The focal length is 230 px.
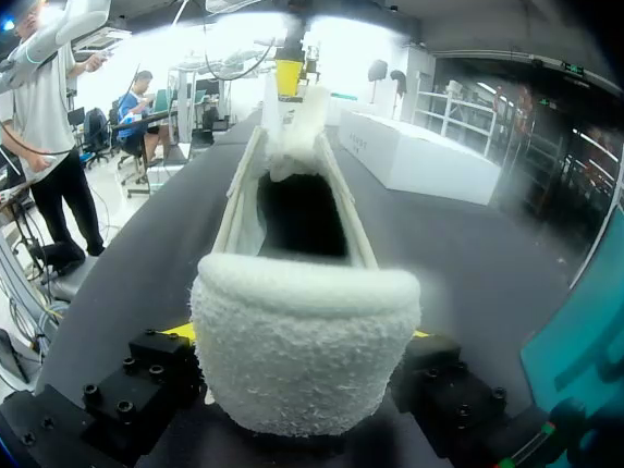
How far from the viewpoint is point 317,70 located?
1.37 m

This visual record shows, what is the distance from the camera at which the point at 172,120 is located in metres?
1.67

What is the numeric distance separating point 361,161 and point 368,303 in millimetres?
477

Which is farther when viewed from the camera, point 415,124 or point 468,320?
point 415,124

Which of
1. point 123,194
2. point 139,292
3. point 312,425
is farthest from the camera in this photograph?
point 123,194

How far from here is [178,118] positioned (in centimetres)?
167.5

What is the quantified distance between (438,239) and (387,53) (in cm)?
497.0

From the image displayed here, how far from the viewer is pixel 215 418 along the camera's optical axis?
8.5 cm

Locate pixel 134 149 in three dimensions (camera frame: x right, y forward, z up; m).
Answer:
(-1.729, 1.652, 0.850)

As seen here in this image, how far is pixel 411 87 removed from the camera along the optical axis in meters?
3.73

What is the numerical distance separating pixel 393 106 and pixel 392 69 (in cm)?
82.9

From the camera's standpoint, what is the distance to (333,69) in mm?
3452

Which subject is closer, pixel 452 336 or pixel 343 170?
pixel 452 336

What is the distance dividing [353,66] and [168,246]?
4.67 m

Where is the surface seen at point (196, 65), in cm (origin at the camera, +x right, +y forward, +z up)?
(-87.5, 127.1, 132.9)

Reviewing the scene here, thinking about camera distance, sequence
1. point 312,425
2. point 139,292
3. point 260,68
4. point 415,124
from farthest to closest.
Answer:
point 415,124
point 260,68
point 139,292
point 312,425

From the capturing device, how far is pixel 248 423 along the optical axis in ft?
0.20

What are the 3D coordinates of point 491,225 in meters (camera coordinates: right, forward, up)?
(0.334, 0.330, 0.017)

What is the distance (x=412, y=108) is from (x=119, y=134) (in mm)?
4968

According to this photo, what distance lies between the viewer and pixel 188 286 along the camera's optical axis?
15.8 cm

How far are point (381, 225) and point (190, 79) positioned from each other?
2.22m

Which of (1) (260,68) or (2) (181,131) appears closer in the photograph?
(2) (181,131)

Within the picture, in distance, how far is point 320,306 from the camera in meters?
0.05
